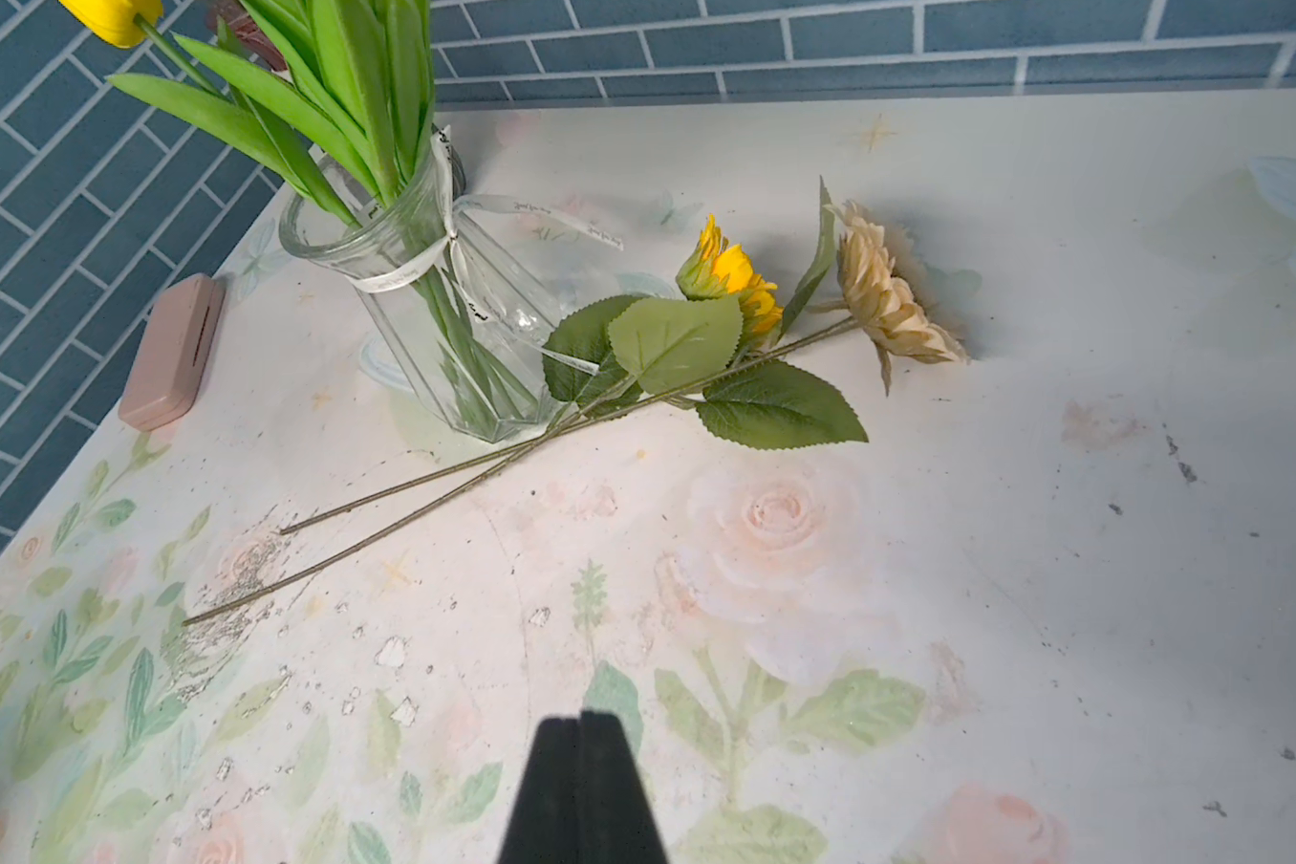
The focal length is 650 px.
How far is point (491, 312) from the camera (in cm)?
37.2
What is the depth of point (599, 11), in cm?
54.8
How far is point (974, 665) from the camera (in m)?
0.281
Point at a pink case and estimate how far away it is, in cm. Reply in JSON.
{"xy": [182, 326], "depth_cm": 64.6}
